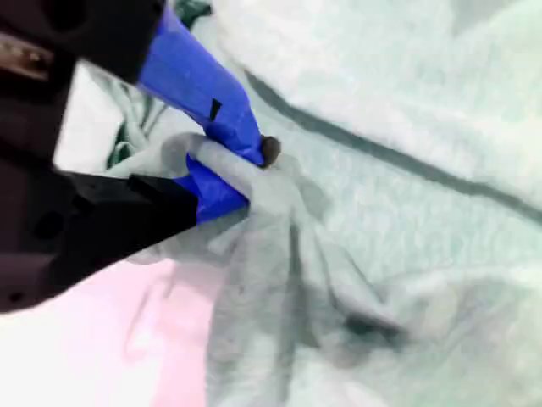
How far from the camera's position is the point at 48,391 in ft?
0.563

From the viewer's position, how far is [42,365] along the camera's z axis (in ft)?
0.591

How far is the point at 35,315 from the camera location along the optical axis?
0.196 metres

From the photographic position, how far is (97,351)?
0.151m

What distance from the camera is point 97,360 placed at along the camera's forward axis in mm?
149

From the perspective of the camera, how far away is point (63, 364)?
167mm

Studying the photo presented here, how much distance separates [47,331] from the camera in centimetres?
18.3
